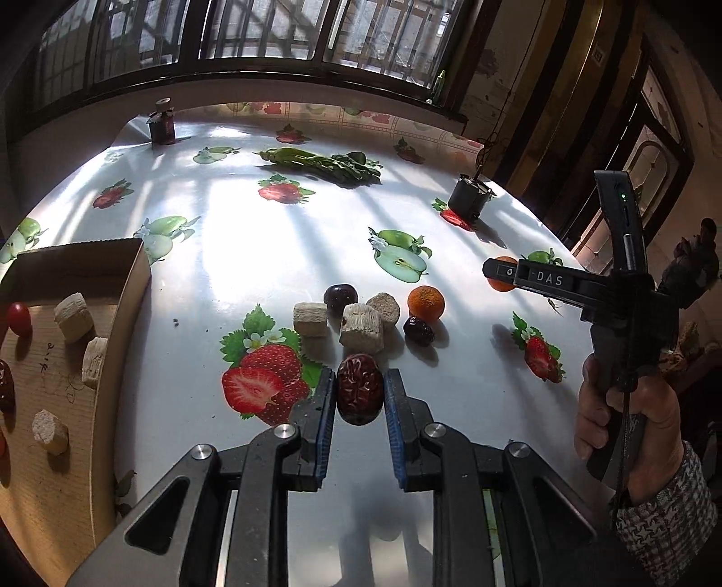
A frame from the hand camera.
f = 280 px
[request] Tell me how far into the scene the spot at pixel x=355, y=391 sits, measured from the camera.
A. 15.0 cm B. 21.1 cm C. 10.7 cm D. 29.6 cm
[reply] C. 10.7 cm
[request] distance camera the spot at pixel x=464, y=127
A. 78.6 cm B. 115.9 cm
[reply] B. 115.9 cm
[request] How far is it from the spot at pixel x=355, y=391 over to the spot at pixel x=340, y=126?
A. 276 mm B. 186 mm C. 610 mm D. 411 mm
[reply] C. 610 mm
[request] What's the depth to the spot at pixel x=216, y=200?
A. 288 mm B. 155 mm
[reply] A. 288 mm
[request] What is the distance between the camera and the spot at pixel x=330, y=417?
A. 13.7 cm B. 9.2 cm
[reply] B. 9.2 cm
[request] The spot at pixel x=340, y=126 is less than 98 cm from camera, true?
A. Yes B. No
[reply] A. Yes
